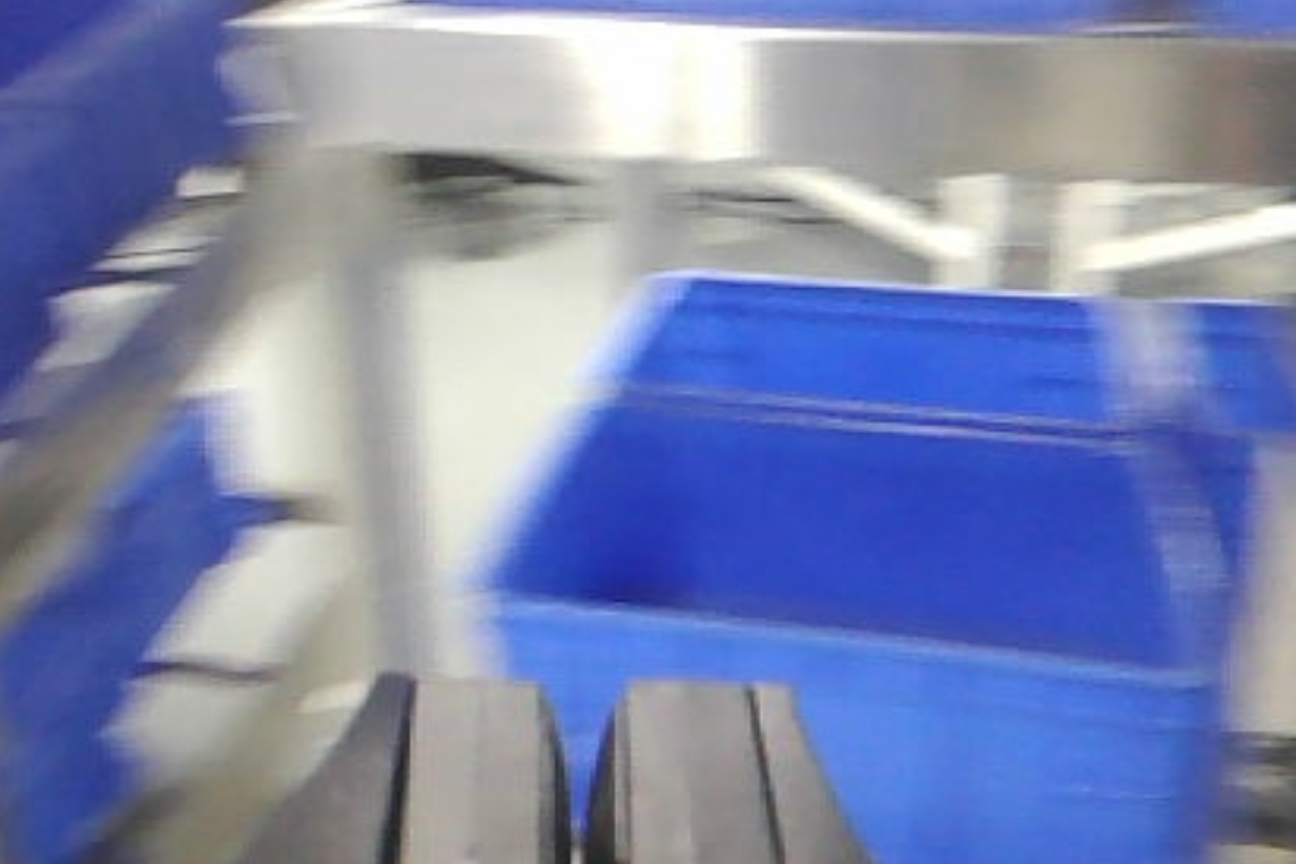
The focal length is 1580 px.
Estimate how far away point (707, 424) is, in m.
1.058
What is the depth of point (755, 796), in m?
0.098
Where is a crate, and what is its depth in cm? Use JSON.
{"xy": [982, 610], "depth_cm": 104.2}
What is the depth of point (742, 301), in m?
1.223
